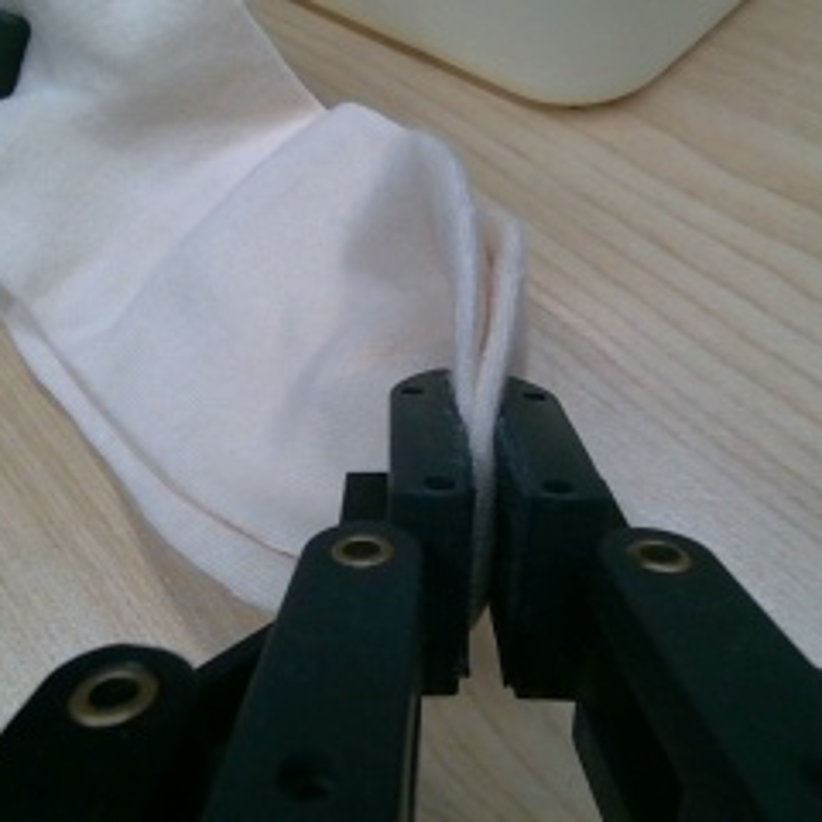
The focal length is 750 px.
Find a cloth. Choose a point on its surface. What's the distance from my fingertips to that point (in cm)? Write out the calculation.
Where the fingertips would meet: pixel (465, 454), depth ~ 11.2 cm
Cloth: pixel (234, 251), depth ~ 15.6 cm
Forward = object depth - fingertip depth = 15.6 - 11.2 = 4.4 cm
Right of the fingertips ~ -4.5 cm
Down from the fingertips ~ -4.0 cm
Straight-line distance = sqrt(forward**2 + right**2 + down**2) = sqrt(4.4**2 + (-4.5)**2 + (-4.0)**2) = 7.5 cm
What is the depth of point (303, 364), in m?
0.132
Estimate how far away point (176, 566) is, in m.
0.121
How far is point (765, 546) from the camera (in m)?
0.119
